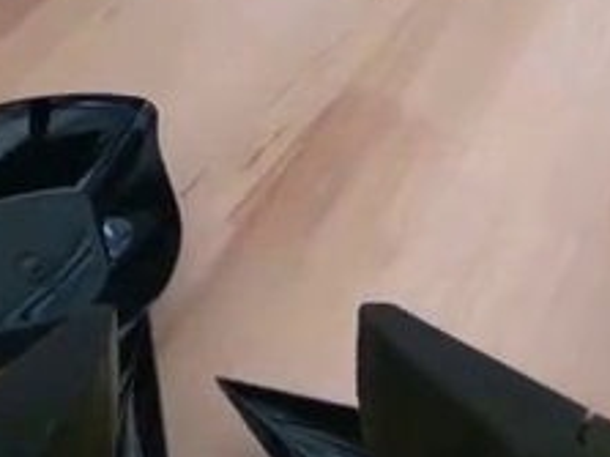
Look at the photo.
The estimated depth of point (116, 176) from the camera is 26.4cm.
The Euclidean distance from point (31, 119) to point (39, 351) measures 18.4cm.
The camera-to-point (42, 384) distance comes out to 8.0cm.
